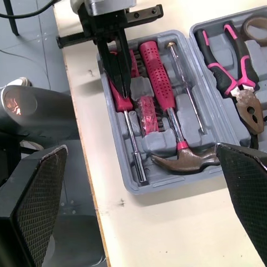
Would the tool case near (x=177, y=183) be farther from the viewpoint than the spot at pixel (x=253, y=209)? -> yes
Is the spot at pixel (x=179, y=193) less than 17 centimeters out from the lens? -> no
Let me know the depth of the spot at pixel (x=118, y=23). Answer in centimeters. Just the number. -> 23.0
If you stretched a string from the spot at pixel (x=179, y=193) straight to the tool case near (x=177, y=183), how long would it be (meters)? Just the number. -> 0.015
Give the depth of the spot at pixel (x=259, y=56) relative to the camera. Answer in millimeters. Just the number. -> 283
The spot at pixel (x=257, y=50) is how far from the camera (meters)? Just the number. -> 0.286
